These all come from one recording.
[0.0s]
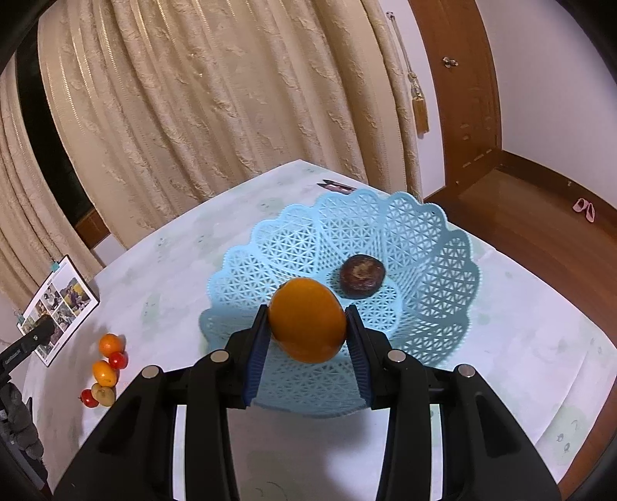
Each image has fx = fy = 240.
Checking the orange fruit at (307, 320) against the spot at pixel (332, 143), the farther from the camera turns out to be the spot at pixel (332, 143).
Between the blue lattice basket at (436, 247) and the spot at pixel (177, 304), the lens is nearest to the blue lattice basket at (436, 247).
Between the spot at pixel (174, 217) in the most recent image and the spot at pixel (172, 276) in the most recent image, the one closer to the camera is the spot at pixel (172, 276) in the most recent image.
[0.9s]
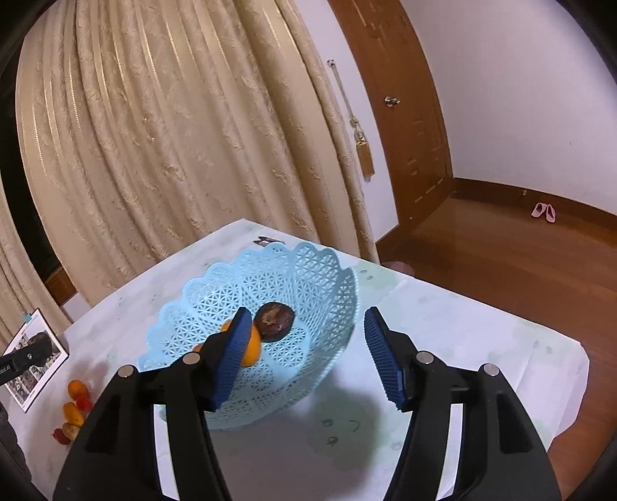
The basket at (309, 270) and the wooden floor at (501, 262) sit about 150 cm from each other.
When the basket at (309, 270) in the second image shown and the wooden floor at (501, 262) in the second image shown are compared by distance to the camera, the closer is the basket.
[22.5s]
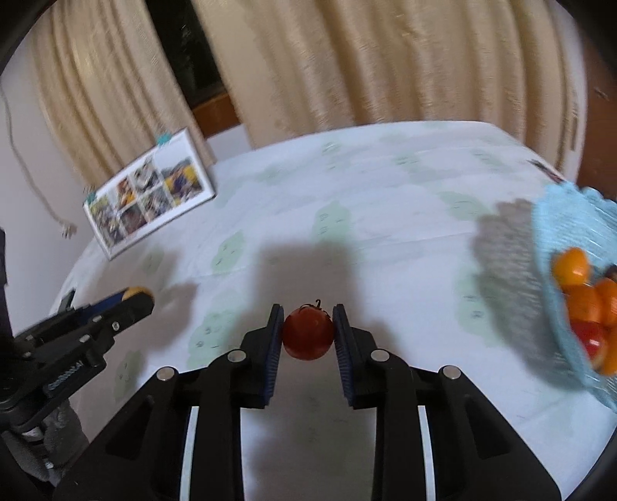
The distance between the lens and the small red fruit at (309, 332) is 10 cm.
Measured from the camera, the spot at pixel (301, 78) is 46 cm away.
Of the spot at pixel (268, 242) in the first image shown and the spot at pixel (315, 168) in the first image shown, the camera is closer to the spot at pixel (268, 242) in the first image shown.
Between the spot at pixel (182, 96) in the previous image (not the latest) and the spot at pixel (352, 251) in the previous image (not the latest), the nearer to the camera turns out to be the spot at pixel (182, 96) in the previous image (not the latest).
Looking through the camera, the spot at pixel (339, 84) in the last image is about 55 cm away.
